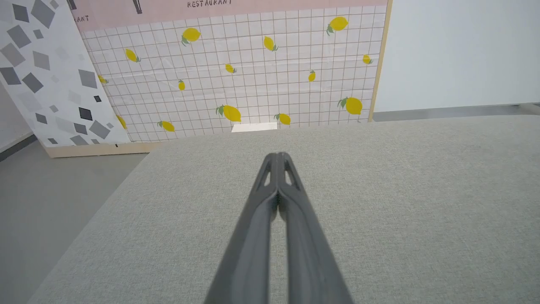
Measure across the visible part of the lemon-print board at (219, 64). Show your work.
Actual span ≈ 125.4 cm
Endpoints: (99, 75), (380, 50)
Span in the image = √((380 - 99)² + (75 - 50)²) = 282 px
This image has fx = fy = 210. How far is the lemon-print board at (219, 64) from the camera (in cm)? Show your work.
Distance from the camera = focal length × actual span / span in the image = 210 × 125.4 / 282 = 93.4 cm
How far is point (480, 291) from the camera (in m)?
0.190
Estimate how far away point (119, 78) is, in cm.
93.0
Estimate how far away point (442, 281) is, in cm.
20.1
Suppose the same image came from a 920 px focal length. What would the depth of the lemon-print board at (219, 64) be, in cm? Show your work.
Distance from the camera = focal length × actual span / span in the image = 920 × 125.4 / 282 = 409.1 cm
